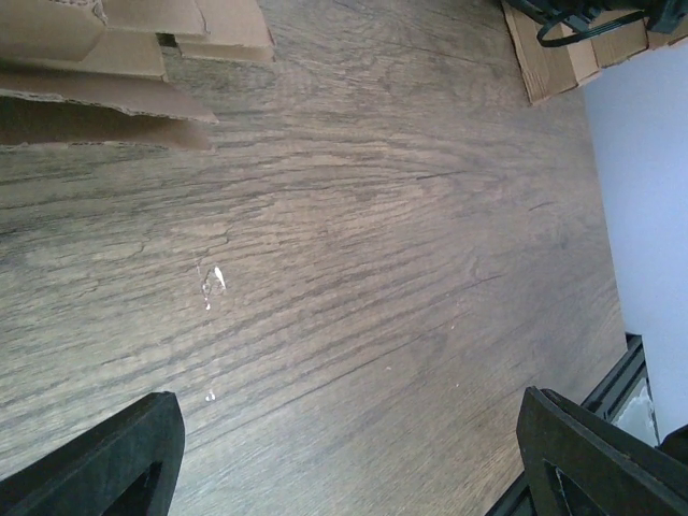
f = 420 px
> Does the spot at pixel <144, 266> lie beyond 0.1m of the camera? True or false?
True.
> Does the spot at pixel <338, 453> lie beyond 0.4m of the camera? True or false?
False.
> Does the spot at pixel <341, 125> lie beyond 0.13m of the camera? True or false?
True.
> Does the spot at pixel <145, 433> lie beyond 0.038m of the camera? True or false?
True.
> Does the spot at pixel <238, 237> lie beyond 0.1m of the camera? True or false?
True.
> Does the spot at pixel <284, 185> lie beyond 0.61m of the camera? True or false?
False.
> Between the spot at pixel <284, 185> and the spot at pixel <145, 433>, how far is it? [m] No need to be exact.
~0.20m.
